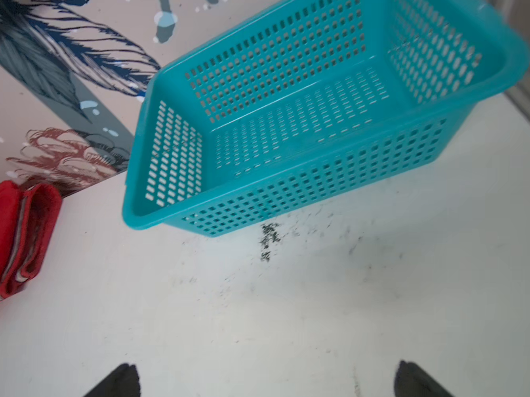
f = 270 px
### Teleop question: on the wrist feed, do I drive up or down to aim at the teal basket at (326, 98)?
It's up.

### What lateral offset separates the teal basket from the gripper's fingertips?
I'd say 3.5in to the right.

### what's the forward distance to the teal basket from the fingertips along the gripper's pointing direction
Approximately 14.0in.

